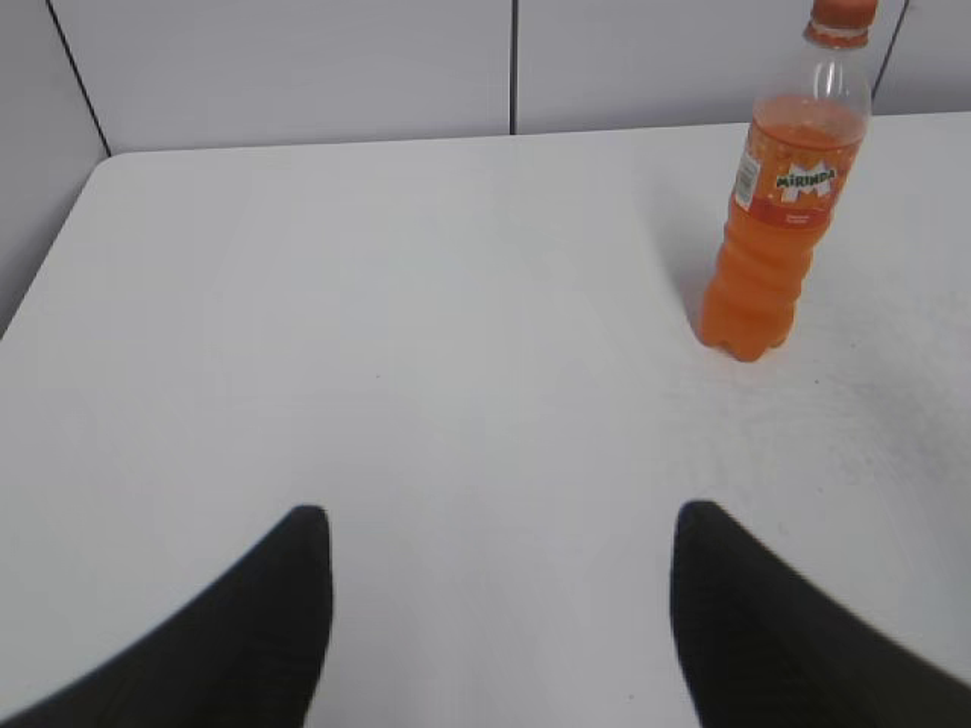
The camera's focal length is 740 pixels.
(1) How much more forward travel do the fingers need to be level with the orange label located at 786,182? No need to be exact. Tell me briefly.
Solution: Estimated 33 cm.
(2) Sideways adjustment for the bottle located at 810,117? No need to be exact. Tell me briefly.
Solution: 17 cm right, roughly.
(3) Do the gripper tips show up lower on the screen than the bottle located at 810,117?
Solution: Yes.
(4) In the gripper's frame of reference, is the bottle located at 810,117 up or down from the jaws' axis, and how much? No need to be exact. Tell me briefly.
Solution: Estimate: 4 cm up.
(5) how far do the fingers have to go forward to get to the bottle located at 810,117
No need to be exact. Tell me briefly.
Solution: The bottle located at 810,117 is 32 cm ahead.
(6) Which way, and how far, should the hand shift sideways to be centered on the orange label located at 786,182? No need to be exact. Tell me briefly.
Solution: It comes to 16 cm right.
